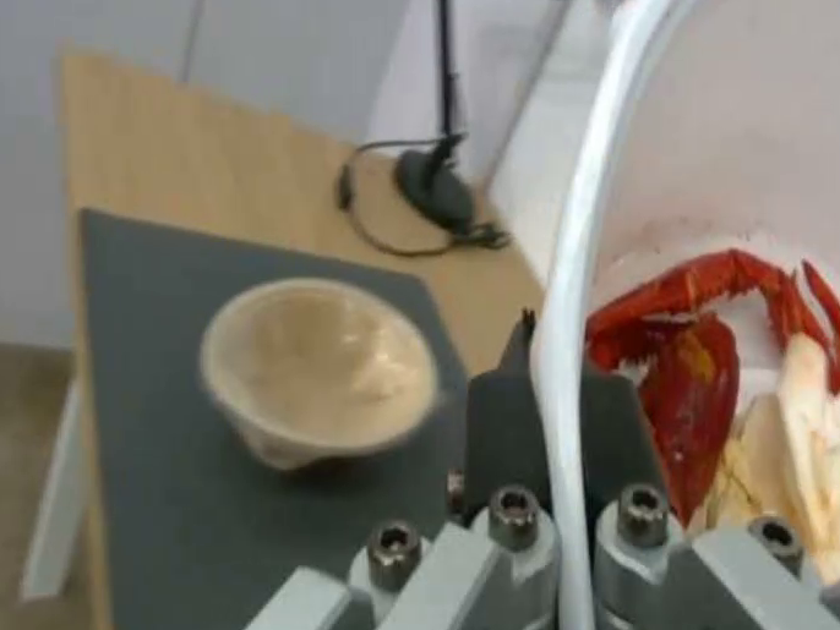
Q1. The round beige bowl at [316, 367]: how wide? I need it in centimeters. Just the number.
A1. 15.0

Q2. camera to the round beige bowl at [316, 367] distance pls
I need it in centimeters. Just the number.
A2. 56.7

